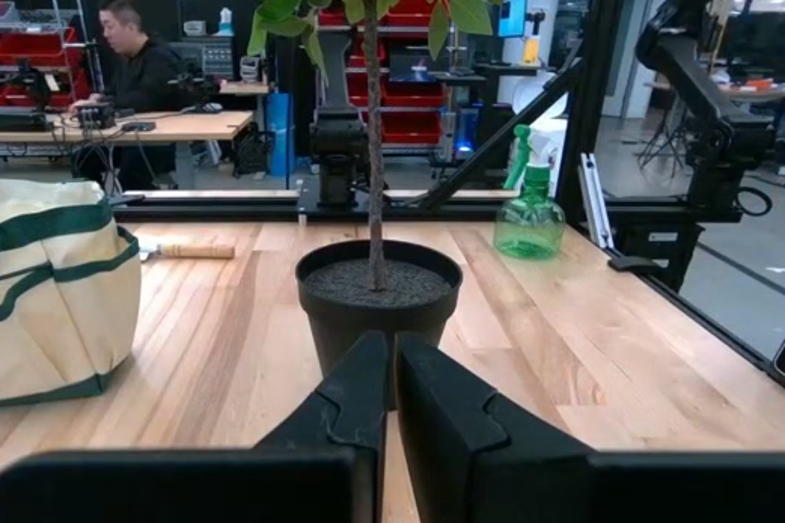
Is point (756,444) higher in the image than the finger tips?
no

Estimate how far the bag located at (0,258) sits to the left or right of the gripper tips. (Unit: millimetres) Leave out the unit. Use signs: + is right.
-237

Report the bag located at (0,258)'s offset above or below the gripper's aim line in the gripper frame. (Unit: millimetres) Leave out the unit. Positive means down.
43

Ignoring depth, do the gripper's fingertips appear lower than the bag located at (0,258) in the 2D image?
yes

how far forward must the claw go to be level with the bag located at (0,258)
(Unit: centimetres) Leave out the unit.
20.2

